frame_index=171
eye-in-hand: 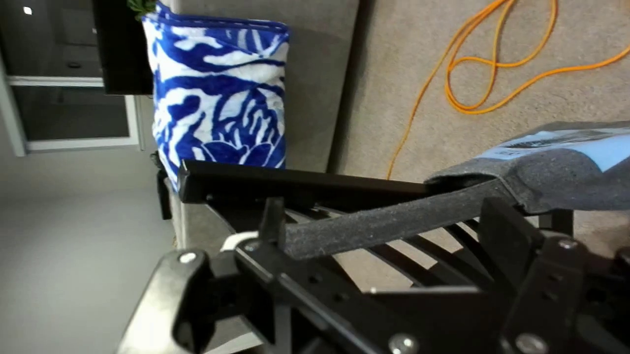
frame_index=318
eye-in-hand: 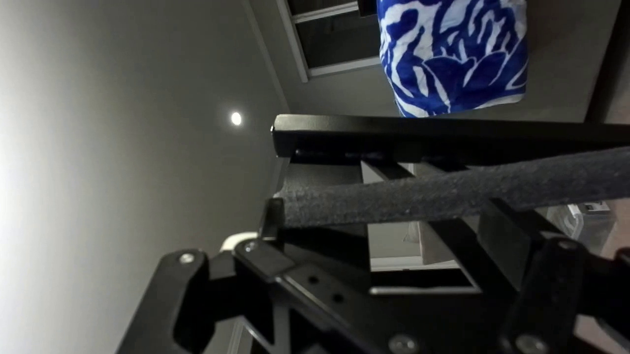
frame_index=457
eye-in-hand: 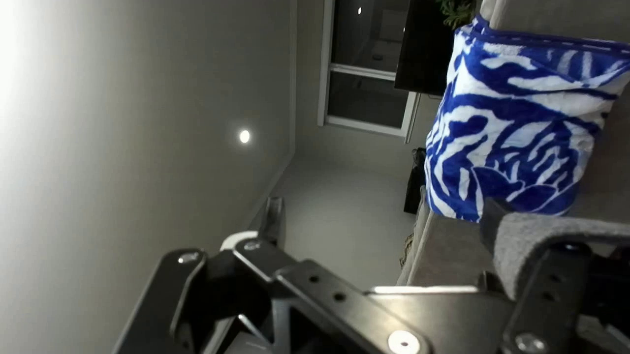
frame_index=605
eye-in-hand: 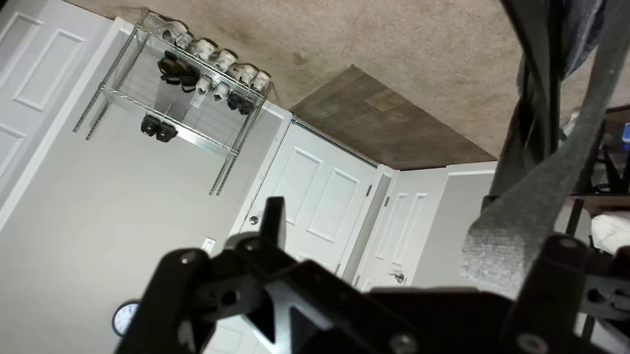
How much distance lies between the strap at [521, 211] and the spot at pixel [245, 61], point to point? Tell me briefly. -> Estimated: 2.29 m.
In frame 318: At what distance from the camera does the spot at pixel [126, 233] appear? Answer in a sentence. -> The spot at pixel [126, 233] sits about 2.22 m away.
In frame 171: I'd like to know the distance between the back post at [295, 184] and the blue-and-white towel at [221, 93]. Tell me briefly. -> Best guess: 0.93 m.
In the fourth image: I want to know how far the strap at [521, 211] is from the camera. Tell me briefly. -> 0.14 m from the camera.
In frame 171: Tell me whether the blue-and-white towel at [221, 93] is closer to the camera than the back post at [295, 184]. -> no
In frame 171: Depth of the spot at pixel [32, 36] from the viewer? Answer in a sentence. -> The camera is 3.71 m from the spot at pixel [32, 36].
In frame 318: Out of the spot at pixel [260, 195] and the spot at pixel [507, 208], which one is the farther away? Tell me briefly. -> Farther: the spot at pixel [260, 195]
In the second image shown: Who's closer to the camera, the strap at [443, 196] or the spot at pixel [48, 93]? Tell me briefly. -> Going with the strap at [443, 196].
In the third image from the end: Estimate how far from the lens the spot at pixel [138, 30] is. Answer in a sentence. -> The spot at pixel [138, 30] sits about 2.52 m away.
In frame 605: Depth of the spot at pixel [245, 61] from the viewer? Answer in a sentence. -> The camera is 2.24 m from the spot at pixel [245, 61].
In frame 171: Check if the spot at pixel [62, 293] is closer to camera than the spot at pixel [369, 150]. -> no
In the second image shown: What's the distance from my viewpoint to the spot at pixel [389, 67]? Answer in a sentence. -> I'd say 1.22 m.
